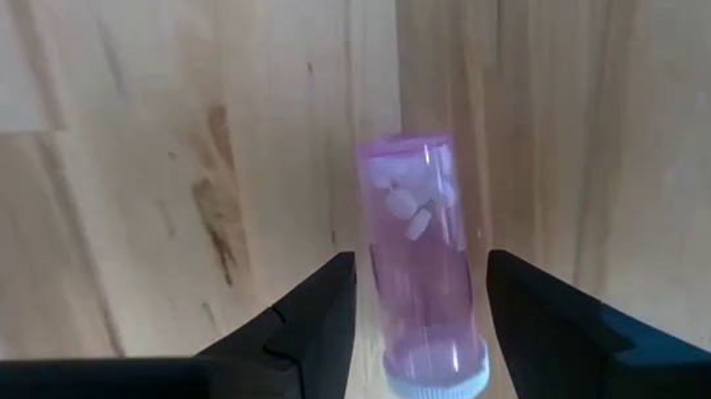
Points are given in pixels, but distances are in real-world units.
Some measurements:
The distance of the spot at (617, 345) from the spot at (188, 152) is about 10.2 cm.
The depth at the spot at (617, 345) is 5.8 cm.
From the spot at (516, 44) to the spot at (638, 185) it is 4.7 cm.
